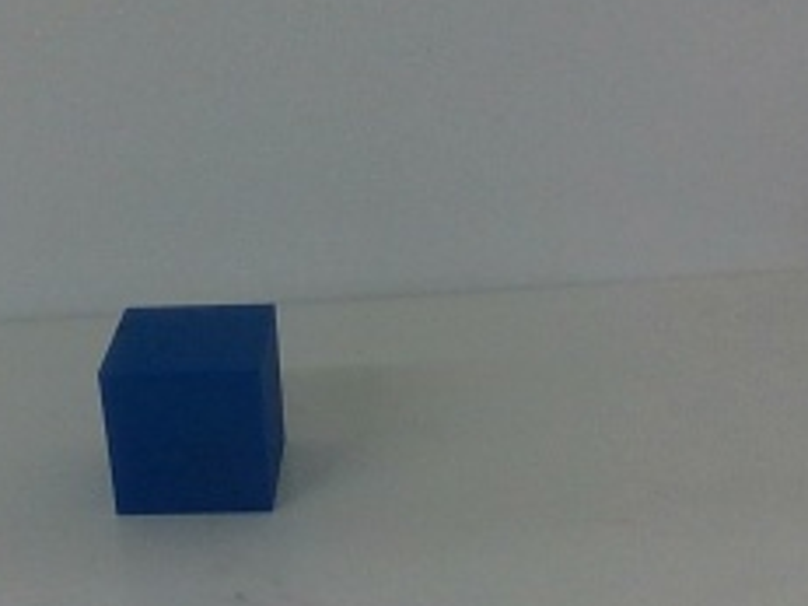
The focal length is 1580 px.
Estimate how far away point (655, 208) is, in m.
0.64
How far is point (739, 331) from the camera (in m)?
0.60
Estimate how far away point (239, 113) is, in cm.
62.5
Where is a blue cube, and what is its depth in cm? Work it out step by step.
Pixel: (194, 404)
Opposite edges: (190, 306), (190, 513)
Size in pixels = 513 - 306 = 207 px
Physical size ~ 6.8 cm
Distance = focal length * physical size / size in pixels = 1580 * 6.8 / 207 = 51.9 cm
